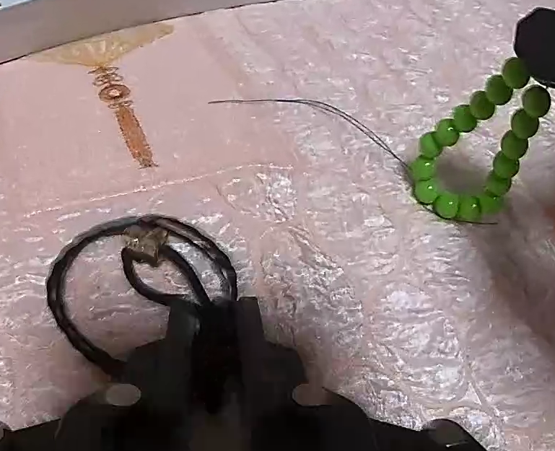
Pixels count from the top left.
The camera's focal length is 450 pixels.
The camera sees the spot at pixel <153, 410> at a depth of 0.075 meters.
Between the spot at pixel <183, 338> and the spot at pixel <74, 180>, the one that comes first in depth is the spot at pixel <183, 338>.
The spot at pixel <519, 195> appears at a camera distance of 0.174 meters.
The distance between the lens and the spot at pixel <130, 134> is 0.158 meters.
Compared with the spot at pixel <504, 94>, the spot at pixel <247, 271> is farther from the lens by 0.023 meters.
